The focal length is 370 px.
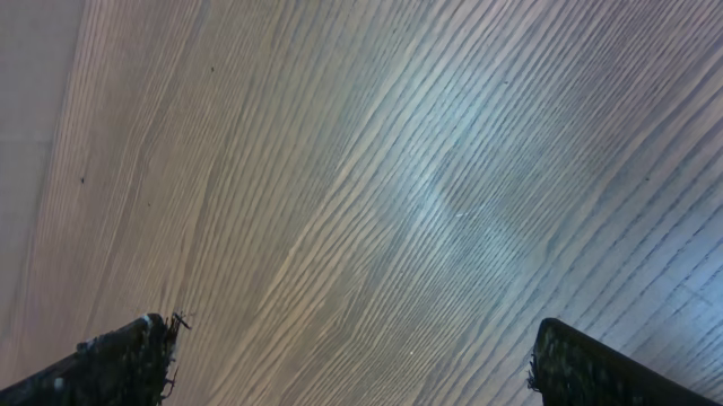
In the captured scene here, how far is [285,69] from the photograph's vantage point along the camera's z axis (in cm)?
32.3

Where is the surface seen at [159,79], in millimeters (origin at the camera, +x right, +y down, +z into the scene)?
(-211, -130, 387)

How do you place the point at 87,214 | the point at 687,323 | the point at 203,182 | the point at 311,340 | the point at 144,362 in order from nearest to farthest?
1. the point at 144,362
2. the point at 687,323
3. the point at 311,340
4. the point at 203,182
5. the point at 87,214

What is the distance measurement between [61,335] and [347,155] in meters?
0.54

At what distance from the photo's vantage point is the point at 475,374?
0.29 m

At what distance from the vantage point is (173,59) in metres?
0.38

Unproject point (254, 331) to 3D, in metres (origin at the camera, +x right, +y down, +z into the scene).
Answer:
(-0.107, 0.135, 0.379)

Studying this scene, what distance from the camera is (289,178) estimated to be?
0.34 m

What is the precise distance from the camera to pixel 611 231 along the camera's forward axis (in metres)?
0.24

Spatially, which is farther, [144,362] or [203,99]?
[203,99]

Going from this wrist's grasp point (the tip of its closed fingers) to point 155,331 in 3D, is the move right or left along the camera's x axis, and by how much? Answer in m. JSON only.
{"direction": "left", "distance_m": 0.047}

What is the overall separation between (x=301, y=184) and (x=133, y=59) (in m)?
0.25

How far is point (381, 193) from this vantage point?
0.30m

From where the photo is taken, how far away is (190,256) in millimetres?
403

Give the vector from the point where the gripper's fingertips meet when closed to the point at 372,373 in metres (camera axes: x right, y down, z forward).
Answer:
(0.013, 0.121, 0.234)

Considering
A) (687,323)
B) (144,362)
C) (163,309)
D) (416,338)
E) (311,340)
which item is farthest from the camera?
(163,309)

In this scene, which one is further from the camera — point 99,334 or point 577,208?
point 99,334

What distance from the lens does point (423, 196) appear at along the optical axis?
0.946 ft

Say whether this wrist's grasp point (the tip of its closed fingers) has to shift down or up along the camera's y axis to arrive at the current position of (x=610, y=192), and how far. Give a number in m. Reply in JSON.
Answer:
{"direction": "up", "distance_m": 0.041}

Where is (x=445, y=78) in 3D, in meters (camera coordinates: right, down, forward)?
(0.064, -0.091, 0.270)

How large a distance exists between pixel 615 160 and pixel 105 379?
276 millimetres

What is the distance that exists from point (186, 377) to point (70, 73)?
39.7 cm

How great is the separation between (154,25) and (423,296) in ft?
1.25

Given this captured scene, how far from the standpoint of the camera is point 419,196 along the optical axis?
11.40 inches

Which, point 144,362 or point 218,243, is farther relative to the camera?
point 218,243

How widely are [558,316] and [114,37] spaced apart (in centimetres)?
51.6

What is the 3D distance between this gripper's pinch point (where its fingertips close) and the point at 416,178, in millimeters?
206
